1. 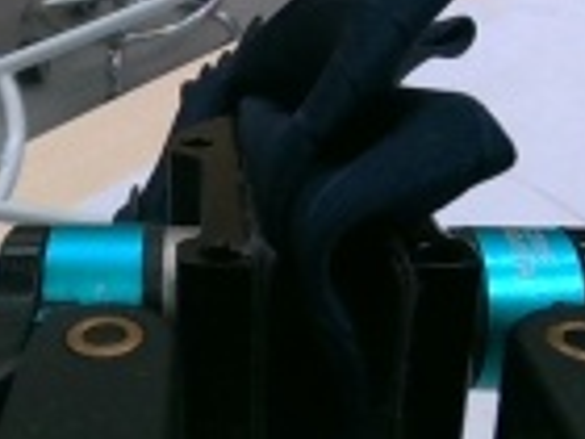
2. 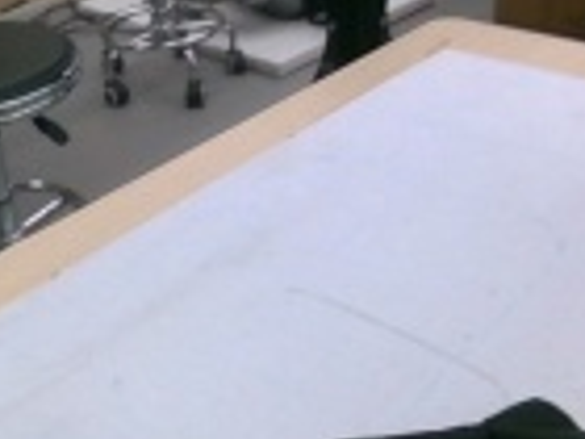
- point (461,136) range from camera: 611 mm
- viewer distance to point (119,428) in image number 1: 61 mm
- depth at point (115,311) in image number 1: 73 mm
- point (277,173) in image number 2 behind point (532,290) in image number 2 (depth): 108 mm
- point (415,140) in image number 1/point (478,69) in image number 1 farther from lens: point (478,69) in image number 1
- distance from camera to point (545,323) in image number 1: 75 mm
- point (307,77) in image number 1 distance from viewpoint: 103 mm
